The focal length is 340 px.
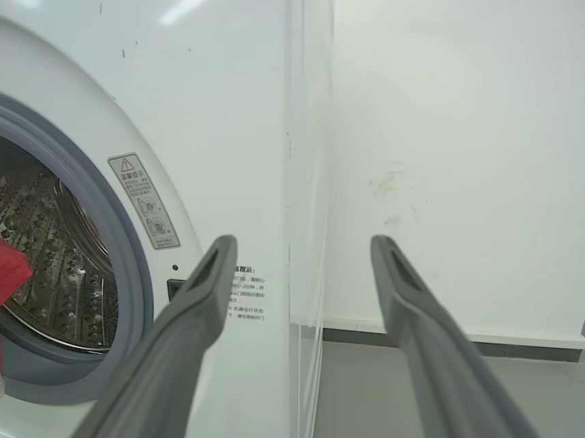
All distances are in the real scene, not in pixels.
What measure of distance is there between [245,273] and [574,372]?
3.349ft

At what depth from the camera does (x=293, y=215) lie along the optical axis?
26.1 centimetres

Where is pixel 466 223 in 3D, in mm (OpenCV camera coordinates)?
(436, 10, 831)

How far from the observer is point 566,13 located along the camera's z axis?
0.68 meters

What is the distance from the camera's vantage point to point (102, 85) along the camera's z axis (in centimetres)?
23.7

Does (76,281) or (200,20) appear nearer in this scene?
(200,20)

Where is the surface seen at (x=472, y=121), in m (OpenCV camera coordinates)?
(0.416, -0.225, 0.770)

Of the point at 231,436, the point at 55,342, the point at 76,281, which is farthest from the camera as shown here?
the point at 76,281

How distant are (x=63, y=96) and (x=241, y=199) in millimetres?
163

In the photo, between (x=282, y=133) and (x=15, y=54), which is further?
(x=15, y=54)

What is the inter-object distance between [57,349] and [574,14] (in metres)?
1.12

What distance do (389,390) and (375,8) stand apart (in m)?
0.89

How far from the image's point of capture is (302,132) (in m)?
0.27

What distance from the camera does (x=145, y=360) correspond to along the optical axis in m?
0.07

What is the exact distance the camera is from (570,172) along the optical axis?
0.76 meters

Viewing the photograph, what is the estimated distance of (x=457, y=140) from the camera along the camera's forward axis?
0.79 meters

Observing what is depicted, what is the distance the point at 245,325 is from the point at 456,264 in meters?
0.75

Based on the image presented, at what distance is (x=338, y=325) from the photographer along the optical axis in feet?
3.14

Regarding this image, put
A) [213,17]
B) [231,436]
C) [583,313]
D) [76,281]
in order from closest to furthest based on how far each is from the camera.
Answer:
[213,17]
[231,436]
[76,281]
[583,313]

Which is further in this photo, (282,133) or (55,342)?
(55,342)

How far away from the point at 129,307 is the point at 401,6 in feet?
2.60

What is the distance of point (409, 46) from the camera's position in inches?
29.59

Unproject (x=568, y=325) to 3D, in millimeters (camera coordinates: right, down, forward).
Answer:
(730, 282, 848)
